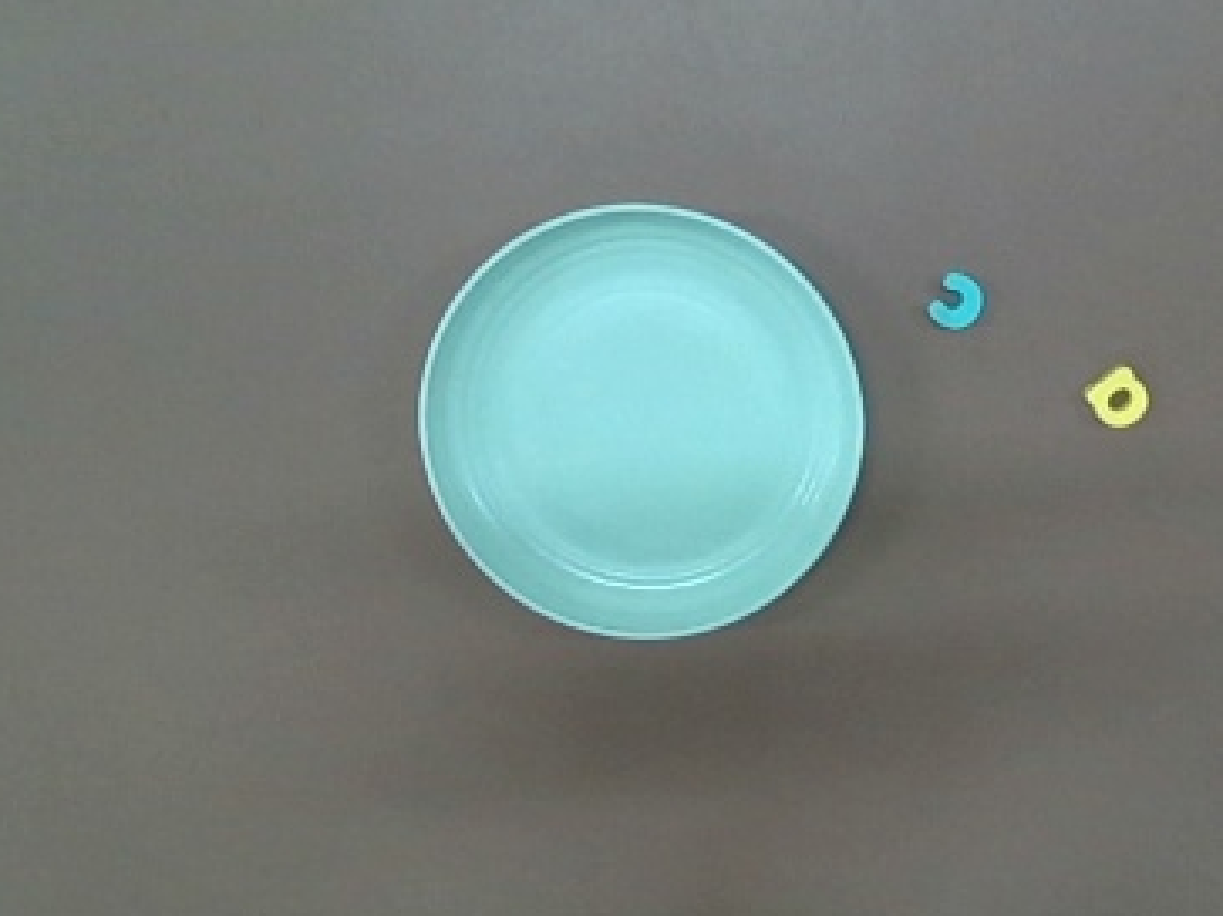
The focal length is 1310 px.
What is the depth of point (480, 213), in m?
0.585
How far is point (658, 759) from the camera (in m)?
0.644
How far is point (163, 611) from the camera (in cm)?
62.5
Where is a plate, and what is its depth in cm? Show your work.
Position in the image: (638, 385)
Edges: (419, 422), (864, 422)
Size in the image = 864 - 419 = 445 px
True size ~ 19.7 cm
Distance = focal length * true size / size in the image = 1310 * 19.7 / 445 = 58.0 cm
